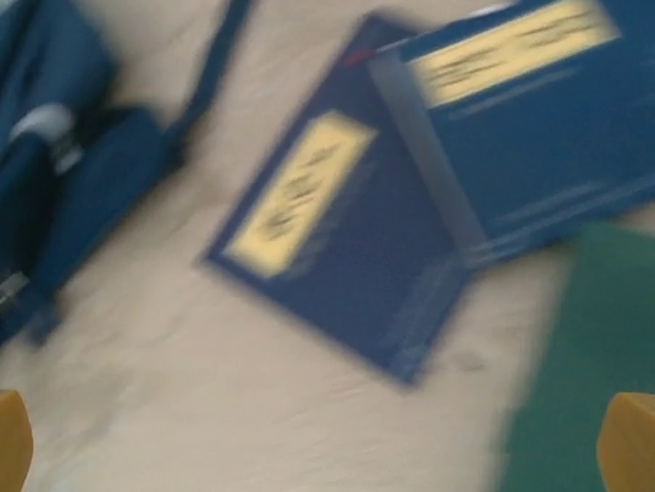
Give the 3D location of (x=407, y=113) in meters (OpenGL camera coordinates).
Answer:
(0.044, 0.073, -0.309)

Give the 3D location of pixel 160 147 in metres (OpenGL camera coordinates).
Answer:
(-0.101, 0.060, -0.337)

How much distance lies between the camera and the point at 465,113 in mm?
295

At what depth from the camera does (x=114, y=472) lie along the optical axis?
11.45 inches

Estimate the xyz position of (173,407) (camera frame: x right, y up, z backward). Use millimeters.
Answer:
(-80, -84, -297)

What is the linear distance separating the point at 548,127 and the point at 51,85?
284mm

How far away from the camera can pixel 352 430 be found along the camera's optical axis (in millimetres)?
268

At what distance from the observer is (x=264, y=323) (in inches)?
11.85

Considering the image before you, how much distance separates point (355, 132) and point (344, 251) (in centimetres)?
7.3

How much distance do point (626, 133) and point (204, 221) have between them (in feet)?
0.76

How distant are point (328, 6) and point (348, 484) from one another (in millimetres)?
298

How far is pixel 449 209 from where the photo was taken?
288mm

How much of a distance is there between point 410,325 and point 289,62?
0.646 ft

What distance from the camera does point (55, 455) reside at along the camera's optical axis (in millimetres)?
303

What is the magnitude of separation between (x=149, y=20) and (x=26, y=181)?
185 millimetres

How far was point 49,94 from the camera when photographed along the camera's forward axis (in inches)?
12.91

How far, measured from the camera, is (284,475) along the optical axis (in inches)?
10.57

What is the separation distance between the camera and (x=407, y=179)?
29.9 cm
